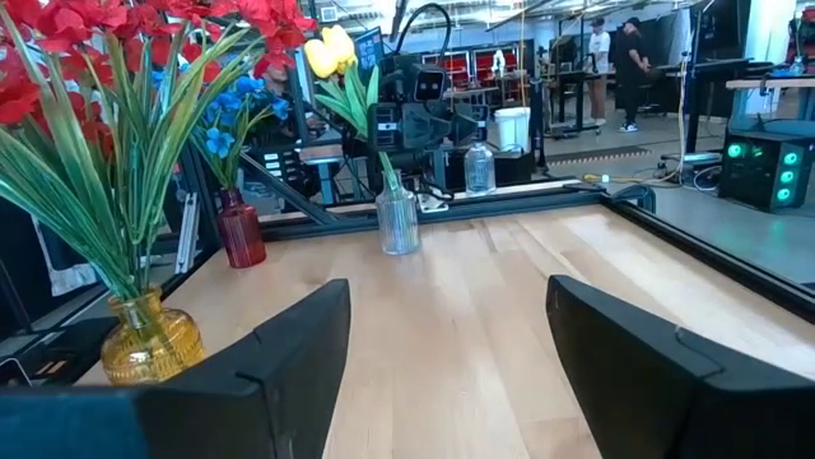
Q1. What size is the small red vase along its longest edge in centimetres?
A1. ~13.6 centimetres

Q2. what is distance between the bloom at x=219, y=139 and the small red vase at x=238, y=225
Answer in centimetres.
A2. ~14.5 centimetres

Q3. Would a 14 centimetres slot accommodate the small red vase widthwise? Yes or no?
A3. yes

